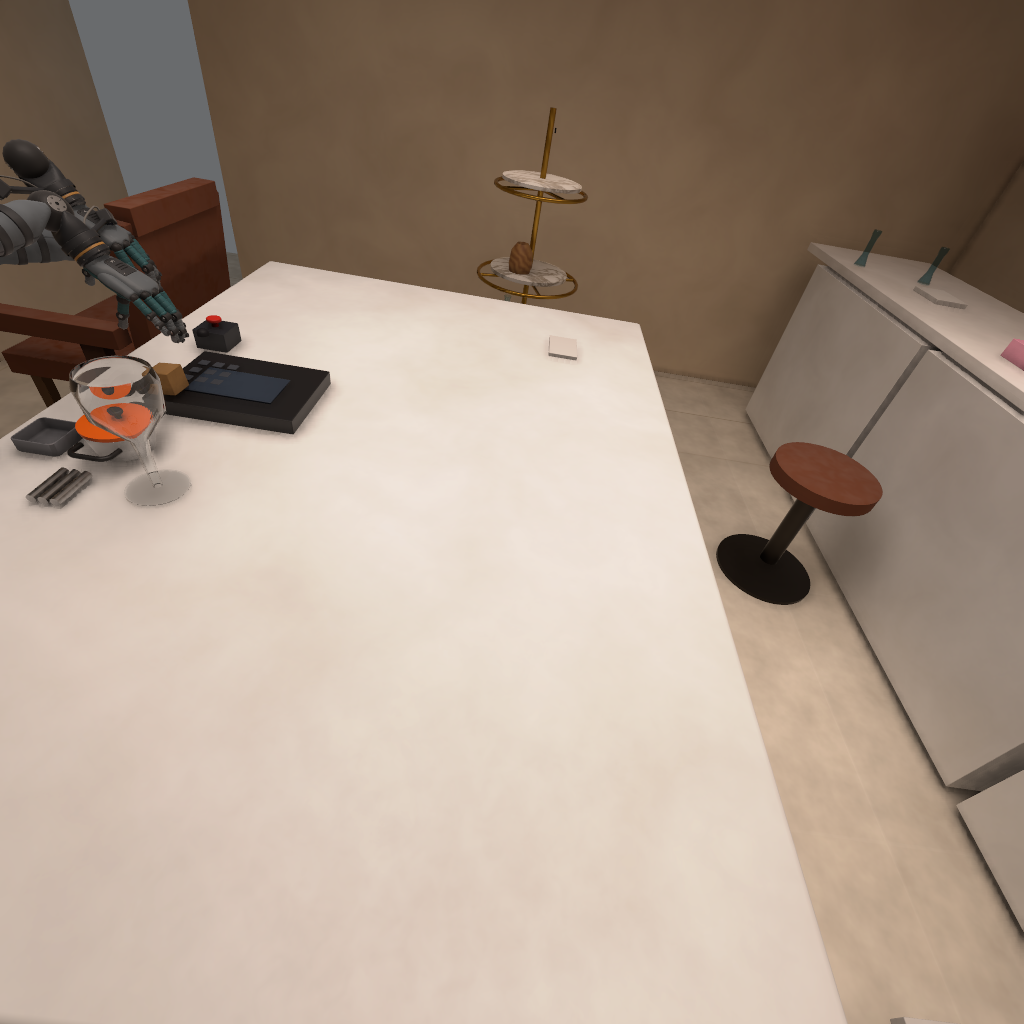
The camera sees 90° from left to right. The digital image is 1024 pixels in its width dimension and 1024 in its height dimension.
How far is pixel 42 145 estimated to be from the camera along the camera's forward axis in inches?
99.46

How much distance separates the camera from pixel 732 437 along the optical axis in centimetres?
293.4

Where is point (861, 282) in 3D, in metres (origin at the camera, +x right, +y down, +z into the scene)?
(1.566, -1.028, 2.300)

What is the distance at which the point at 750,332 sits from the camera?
3.25m

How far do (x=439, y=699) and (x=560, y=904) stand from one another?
0.28 m

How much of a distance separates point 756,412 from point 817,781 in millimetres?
2131

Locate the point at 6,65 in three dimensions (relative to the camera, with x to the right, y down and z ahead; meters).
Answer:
(-2.272, -2.007, 2.307)

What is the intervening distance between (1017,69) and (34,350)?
13.867ft

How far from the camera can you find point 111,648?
2.306 feet

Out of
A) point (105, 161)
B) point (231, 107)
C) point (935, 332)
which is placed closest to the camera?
point (935, 332)

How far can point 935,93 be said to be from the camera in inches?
96.60

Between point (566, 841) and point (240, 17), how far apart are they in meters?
3.60

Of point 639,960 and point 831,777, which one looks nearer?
point 639,960

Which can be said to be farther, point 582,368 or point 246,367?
point 582,368

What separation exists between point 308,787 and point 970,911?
169.6 cm

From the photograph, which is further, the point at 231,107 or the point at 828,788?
the point at 231,107

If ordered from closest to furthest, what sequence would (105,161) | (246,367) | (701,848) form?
(701,848), (246,367), (105,161)

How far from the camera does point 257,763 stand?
621 millimetres

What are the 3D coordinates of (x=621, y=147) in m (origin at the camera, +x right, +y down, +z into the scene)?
(0.572, -1.905, 2.682)

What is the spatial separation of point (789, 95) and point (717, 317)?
3.543ft

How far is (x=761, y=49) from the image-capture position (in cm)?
239.9

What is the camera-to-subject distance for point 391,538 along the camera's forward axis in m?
0.93

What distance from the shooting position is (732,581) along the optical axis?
2.05 m
